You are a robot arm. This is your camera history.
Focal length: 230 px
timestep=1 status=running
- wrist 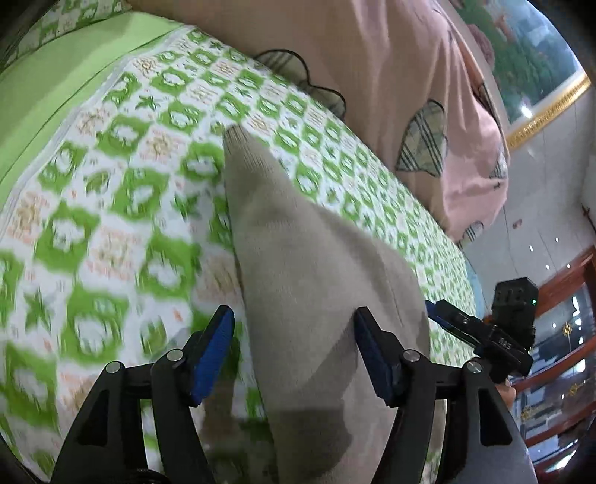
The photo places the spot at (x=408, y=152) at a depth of 45cm.
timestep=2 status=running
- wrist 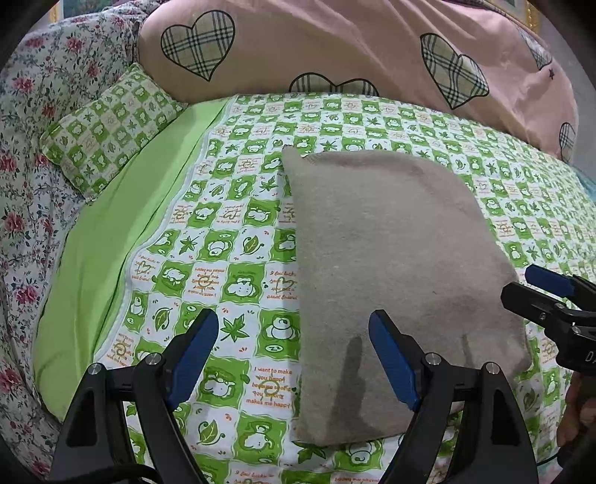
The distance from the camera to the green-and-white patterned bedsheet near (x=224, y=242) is 25cm.
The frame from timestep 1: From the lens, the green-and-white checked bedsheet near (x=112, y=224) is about 12cm away.
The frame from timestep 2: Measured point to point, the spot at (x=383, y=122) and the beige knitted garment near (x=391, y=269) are 36cm apart.
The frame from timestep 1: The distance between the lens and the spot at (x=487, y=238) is 120cm.
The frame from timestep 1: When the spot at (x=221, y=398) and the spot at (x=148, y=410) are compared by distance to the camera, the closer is the spot at (x=148, y=410).
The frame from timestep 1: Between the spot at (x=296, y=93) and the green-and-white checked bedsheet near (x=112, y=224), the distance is 33cm.
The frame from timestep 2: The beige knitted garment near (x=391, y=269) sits 16cm from the camera.
